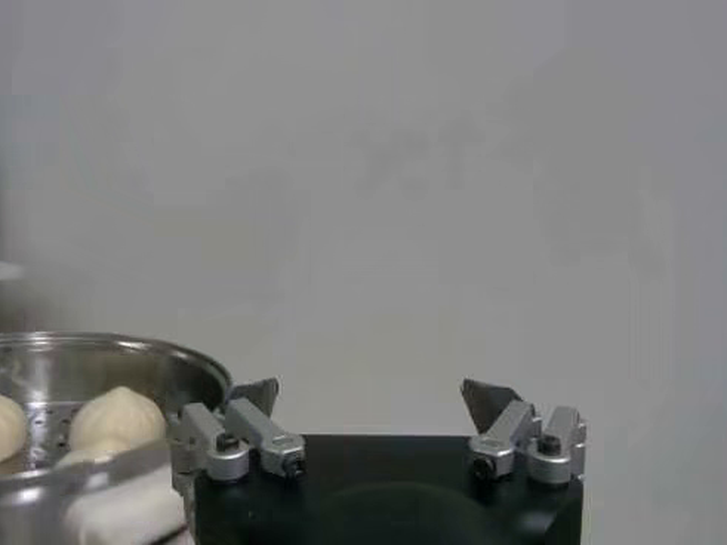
For this image, determine the depth of the surface at 674,373. Measure in centimeters. Tell me briefly. -> About 42.8cm.
Estimate the distance between the camera and the surface at 689,181. Measure in centimeters. Tell me briefly. -> 41.8cm from the camera.
Which one is less deep in the scene, the surface at 477,261 or the surface at 662,402? Tell me briefly. -> The surface at 662,402, it seems.
Which of the surface at 524,68 or the surface at 99,495 is the shorter distance from the camera? Answer in a sentence. -> The surface at 99,495 is closest.
Checking: how far is the surface at 591,428 from my camera right now? Measure in centimeters. Tell me briefly. -> Maybe 46.4cm.
